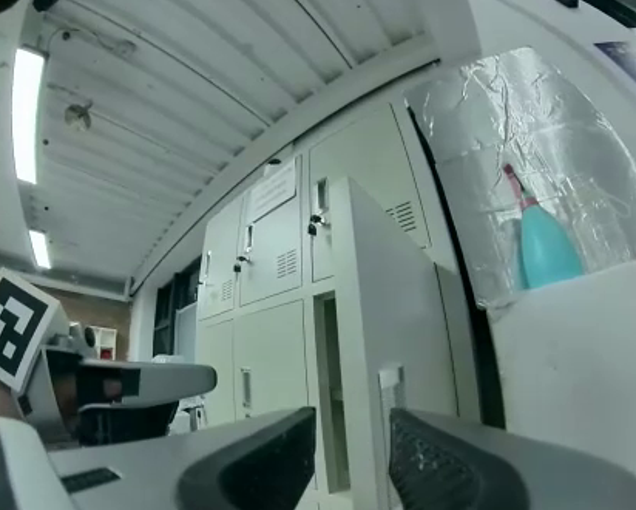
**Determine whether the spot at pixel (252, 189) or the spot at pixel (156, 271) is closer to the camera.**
The spot at pixel (252, 189)

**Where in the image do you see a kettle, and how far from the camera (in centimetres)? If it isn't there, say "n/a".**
n/a

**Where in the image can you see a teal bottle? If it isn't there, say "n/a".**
(548, 246)

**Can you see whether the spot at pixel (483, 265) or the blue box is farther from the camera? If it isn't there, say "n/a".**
n/a

